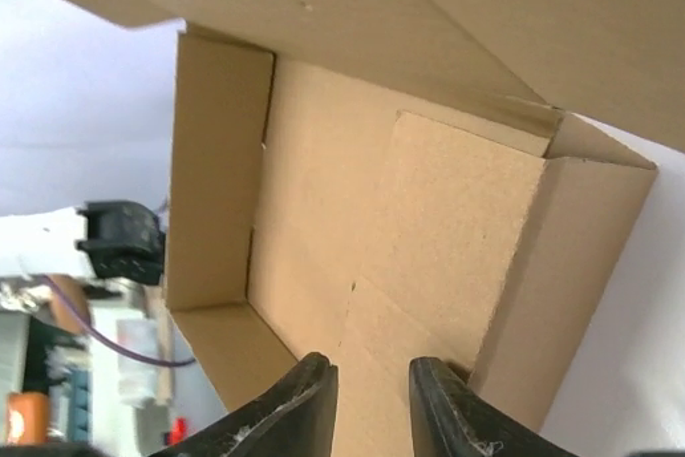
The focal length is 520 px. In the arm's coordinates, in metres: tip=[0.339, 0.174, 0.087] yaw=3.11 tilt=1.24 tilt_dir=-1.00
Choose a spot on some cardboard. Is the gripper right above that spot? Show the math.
Cardboard: at (389, 201)
Where the gripper would land: (558, 354)
Offset right in the picture ≈ -0.008 m
Offset up in the picture ≈ 0.050 m
Picture right, in the arm's axes = (cos(yaw), sin(yaw)) = (cos(3.11), sin(3.11)) = (-1.000, 0.032)
Picture up, in the arm's axes = (-sin(yaw), cos(yaw)) = (-0.032, -1.000)
Move = offset right · picture right + offset up · picture up = -0.008 · (-1.000, 0.032) + 0.050 · (-0.032, -1.000) = (0.006, -0.050) m
Target = tip + move = (0.339, 0.174) + (0.006, -0.050) = (0.345, 0.124) m
Length of the move = √(0.006² + (-0.050)²) = 0.050 m
Lined up (within 0.02 m)? 0.050 ≥ 0.02, so no
